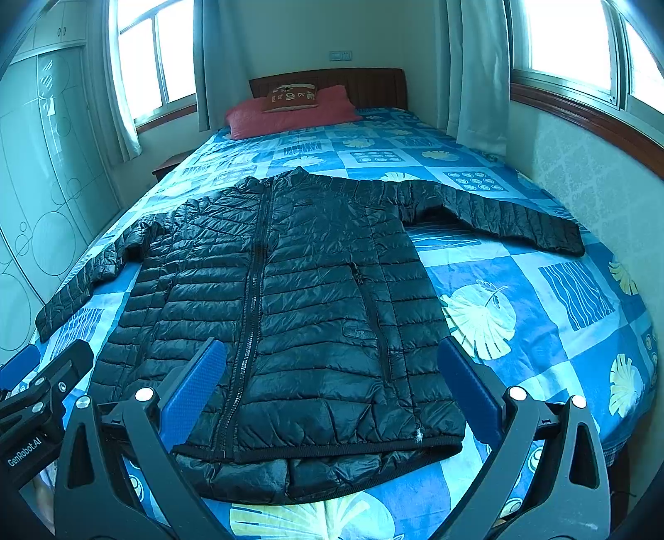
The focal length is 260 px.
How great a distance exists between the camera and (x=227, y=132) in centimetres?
147.8

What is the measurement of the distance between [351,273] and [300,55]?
1.905 m

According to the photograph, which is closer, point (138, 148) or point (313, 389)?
point (313, 389)

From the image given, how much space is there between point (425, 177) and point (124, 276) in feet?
2.635

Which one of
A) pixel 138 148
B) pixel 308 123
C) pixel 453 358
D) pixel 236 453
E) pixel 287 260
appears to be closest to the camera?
pixel 453 358

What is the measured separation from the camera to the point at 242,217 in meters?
0.530

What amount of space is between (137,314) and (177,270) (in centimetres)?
11.2

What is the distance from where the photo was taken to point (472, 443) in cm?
18.7

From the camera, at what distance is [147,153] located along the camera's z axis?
167.1 centimetres

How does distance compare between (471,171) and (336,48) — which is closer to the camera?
(471,171)

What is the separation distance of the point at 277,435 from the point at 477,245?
433 mm

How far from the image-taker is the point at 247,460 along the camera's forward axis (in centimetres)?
16.8

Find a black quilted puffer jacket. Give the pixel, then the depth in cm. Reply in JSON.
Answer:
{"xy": [291, 299], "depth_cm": 34.3}

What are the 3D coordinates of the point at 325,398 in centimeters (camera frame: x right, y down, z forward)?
(-0.7, 11.9, 21.2)

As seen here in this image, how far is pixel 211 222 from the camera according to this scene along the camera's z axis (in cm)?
52.4

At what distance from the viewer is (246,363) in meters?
0.264

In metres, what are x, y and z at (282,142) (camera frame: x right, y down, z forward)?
(-0.240, -0.598, 1.090)

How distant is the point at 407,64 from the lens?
137.2 centimetres
